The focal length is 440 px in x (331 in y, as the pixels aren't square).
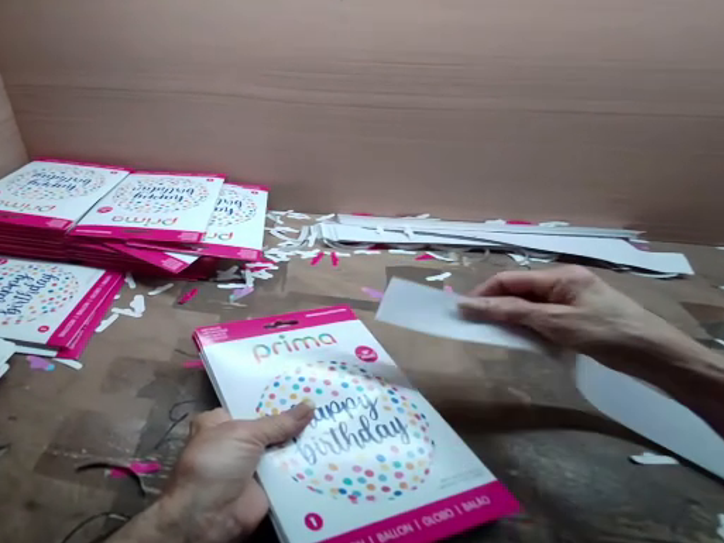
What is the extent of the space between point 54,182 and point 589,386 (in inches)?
22.30

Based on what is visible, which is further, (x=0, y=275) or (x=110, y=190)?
(x=110, y=190)

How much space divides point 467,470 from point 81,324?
32.3 cm

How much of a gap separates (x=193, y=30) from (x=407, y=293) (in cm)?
41.0

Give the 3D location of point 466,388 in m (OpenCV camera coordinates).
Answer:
(0.077, 0.125, 0.415)

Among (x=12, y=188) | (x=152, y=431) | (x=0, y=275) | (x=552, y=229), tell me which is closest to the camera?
(x=152, y=431)

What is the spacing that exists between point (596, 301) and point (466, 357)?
0.164m

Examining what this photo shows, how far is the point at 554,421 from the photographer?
0.411 m

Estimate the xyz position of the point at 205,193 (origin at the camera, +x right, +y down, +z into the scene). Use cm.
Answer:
(-18.5, -12.5, 50.0)

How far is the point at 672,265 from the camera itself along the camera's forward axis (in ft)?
2.126

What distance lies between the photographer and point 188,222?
0.439 metres

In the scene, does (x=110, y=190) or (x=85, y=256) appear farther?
(x=110, y=190)

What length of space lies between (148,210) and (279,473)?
1.164ft

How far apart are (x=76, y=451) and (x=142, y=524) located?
11.3 cm

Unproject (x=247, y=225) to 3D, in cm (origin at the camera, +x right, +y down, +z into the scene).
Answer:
(-12.7, -7.0, 48.6)

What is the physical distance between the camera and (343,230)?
57.0cm

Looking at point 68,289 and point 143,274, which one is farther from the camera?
point 143,274

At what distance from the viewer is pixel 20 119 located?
1.544 ft

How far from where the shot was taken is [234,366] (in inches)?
12.28

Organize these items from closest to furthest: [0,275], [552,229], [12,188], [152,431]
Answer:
[152,431] < [0,275] < [12,188] < [552,229]

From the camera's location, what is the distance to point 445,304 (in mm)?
340

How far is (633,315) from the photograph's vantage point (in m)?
0.306

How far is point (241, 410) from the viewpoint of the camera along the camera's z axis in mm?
289
